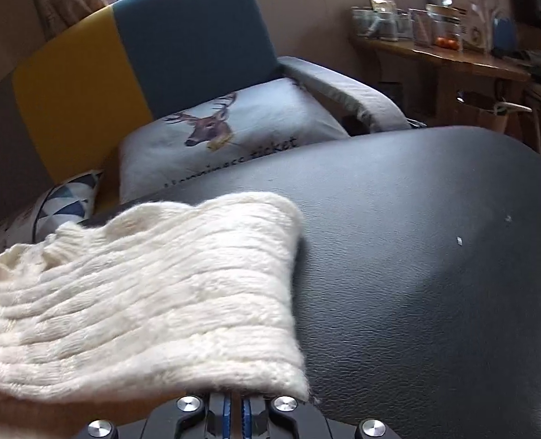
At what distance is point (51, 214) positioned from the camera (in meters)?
0.54

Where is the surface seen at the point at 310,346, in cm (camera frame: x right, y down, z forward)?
(2.3, 6.6, 14.0)

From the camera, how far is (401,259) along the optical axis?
0.566 ft

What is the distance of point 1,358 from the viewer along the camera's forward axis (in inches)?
4.30

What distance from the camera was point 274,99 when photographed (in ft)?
2.00

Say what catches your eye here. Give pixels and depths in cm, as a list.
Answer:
- deer-print cushion [224, 127]: 57.4 cm
- sweater [140, 308]: 12.4 cm

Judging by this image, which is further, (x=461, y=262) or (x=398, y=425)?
(x=461, y=262)

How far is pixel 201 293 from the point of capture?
0.397 ft

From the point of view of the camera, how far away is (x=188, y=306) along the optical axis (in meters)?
0.12

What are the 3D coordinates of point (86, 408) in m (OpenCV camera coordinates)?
(-0.096, 0.096, 0.101)

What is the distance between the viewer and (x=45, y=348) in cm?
12.0

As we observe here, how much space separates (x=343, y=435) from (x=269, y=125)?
567 mm

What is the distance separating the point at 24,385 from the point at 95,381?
0.07m

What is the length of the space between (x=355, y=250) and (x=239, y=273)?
0.09m

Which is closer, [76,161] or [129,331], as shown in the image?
[129,331]

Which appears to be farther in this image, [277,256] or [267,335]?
[277,256]

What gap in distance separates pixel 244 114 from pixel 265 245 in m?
0.50

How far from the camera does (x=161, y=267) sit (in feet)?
0.47
